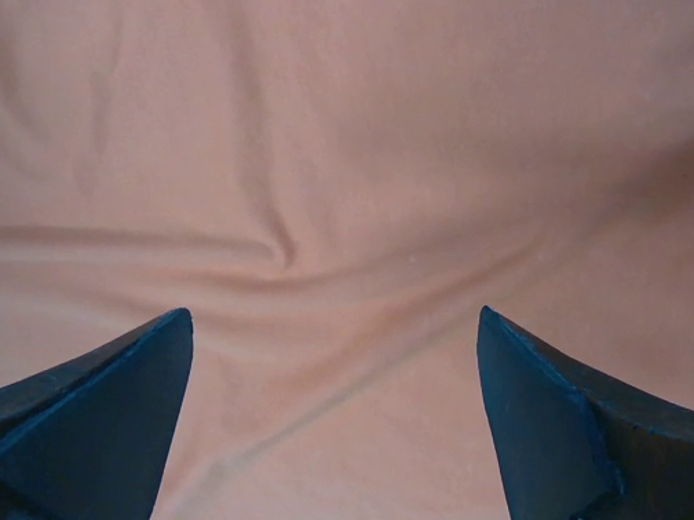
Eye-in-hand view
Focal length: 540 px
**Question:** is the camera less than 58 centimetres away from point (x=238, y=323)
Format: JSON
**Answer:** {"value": true}

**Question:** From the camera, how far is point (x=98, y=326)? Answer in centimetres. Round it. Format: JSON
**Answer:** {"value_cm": 28}

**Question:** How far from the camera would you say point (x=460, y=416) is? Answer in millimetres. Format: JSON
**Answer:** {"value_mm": 247}

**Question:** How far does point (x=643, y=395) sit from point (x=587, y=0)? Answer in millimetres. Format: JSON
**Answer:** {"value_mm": 147}

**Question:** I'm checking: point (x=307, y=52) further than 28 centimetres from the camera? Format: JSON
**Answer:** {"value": false}

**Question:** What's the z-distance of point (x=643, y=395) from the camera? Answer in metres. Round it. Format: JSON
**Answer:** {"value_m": 0.09}

